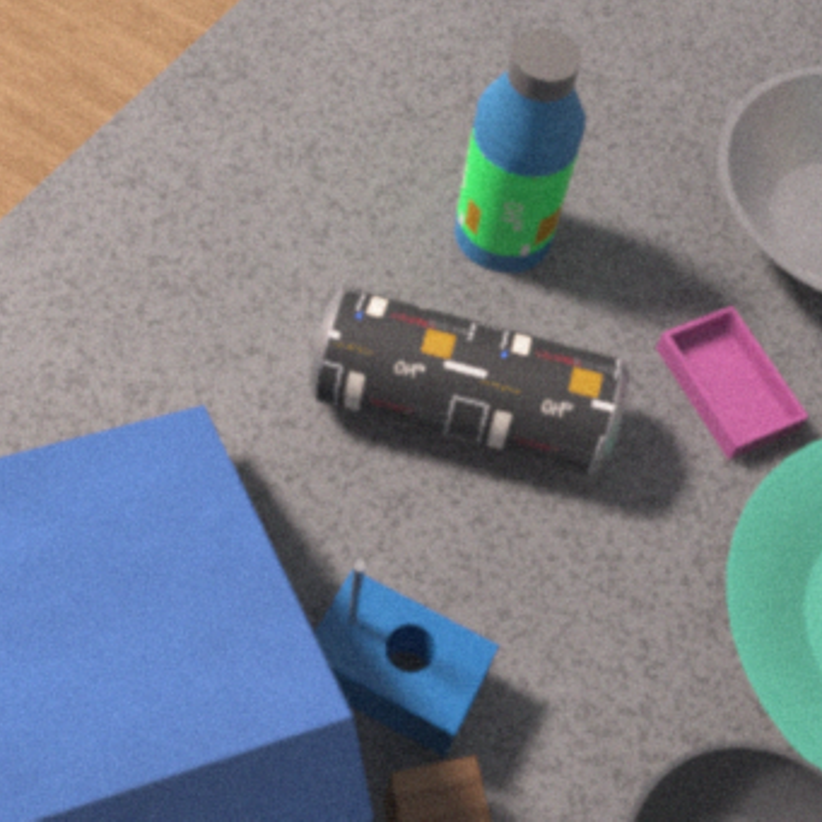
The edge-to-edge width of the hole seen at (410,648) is 2.0 cm.
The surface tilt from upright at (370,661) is 90 deg.
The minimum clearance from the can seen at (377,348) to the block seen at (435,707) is 7.6 cm.
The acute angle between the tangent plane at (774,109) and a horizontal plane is 50 deg.
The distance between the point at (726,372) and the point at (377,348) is 17.9 cm.
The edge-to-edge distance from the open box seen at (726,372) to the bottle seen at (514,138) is 7.2 cm.
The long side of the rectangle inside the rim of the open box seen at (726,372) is 6.1 cm.
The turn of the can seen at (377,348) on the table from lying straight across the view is 14 deg.
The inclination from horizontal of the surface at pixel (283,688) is 39 deg.
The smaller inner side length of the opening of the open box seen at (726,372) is 3.6 cm.
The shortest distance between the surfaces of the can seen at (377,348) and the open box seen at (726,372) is 3.8 cm.
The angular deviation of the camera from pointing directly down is 29 deg.
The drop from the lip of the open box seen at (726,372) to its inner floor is 1.2 cm.
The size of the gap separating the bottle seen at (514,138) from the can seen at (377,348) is 5.3 cm.
